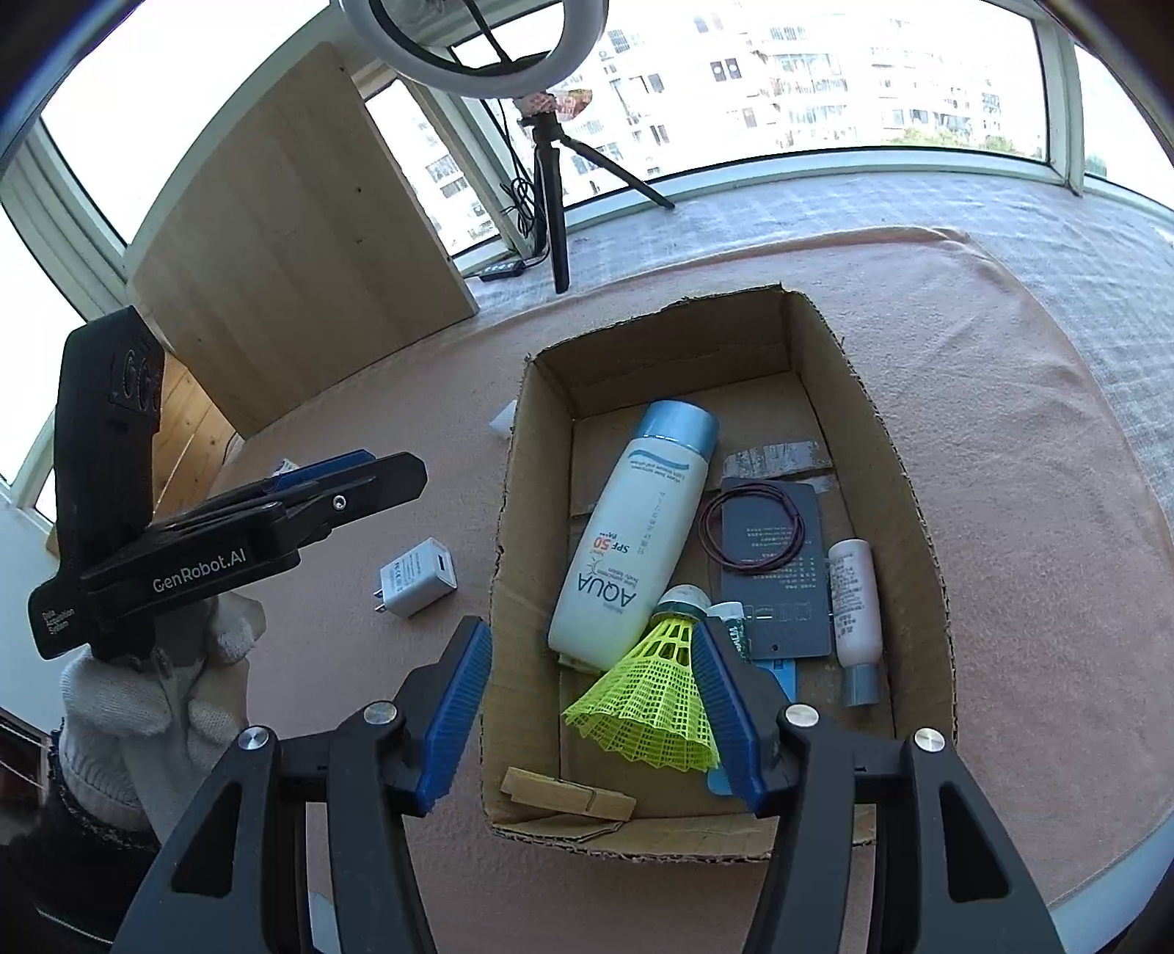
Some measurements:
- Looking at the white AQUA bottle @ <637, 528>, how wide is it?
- roughly 0.046 m
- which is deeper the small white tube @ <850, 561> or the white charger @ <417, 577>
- the white charger
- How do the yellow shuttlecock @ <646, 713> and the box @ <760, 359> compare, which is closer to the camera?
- the yellow shuttlecock
